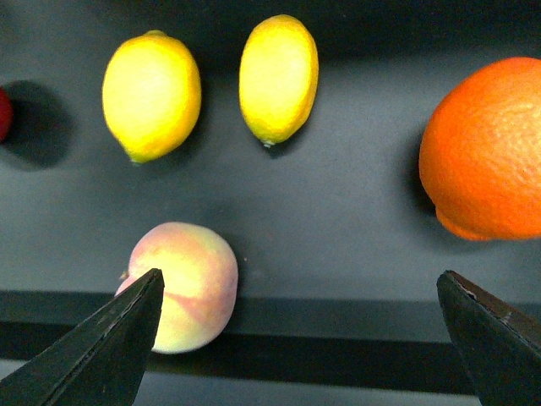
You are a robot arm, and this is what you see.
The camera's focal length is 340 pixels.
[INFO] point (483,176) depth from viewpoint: 153mm.
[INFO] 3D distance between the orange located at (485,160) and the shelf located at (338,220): 110mm.
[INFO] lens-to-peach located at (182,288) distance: 190mm.
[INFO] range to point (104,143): 287mm.
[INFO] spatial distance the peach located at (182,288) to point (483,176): 164mm.
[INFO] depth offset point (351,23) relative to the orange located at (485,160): 100mm.
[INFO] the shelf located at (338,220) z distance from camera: 246mm.
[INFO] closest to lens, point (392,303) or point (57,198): Point (392,303).
